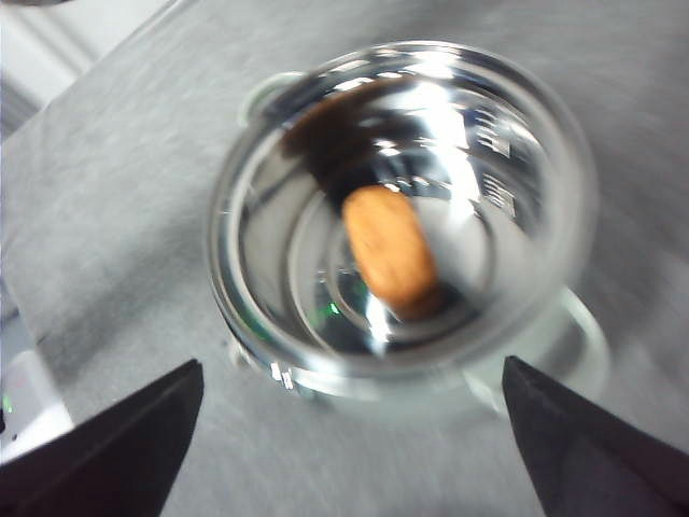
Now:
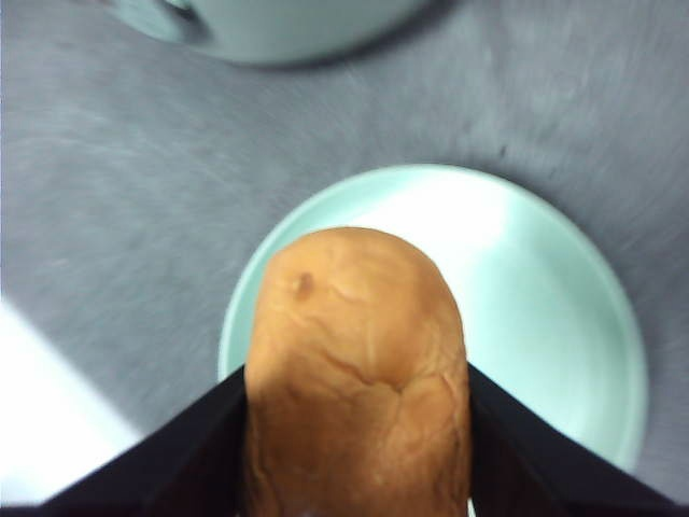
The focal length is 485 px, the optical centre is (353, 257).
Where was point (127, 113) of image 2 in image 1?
[260, 413]
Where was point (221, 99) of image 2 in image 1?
[333, 421]
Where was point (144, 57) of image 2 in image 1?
hidden
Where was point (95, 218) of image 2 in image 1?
[217, 498]
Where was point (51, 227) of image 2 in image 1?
[182, 496]
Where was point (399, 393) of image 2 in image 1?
out of view
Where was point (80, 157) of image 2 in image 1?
[217, 441]
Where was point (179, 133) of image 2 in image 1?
[296, 441]
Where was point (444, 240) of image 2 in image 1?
out of view
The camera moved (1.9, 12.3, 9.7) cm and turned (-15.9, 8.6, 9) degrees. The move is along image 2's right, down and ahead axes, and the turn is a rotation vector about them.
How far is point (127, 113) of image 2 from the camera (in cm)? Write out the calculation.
Same point in image 1: (260, 413)
Lens distortion: small
With the camera's turn undone = (260, 413) rotated by (15.9, -8.6, -9) degrees = (204, 295)
Disparity in y = 295 - 113 = 182 px
Pixels from centre = 295 - 257 = 38 px
Depth = (focal length * move down - pixels from centre * move ahead) / disparity = (485 * 12.3 - 38 * 9.7) / 182 = (5965.5 - 368.6) / 182 = 5596.9 / 182 = 30.8 cm
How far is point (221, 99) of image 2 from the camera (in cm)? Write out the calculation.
Same point in image 1: (333, 421)
Lens distortion: small
With the camera's turn undone = (333, 421) rotated by (15.9, -8.6, -9) degrees = (277, 289)
Disparity in y = 289 - 99 = 190 px
Pixels from centre = 289 - 257 = 32 px
Depth = (focal length * move down - pixels from centre * move ahead) / disparity = (485 * 12.3 - 32 * 9.7) / 190 = (5965.5 - 310.4) / 190 = 5655.1 / 190 = 29.8 cm
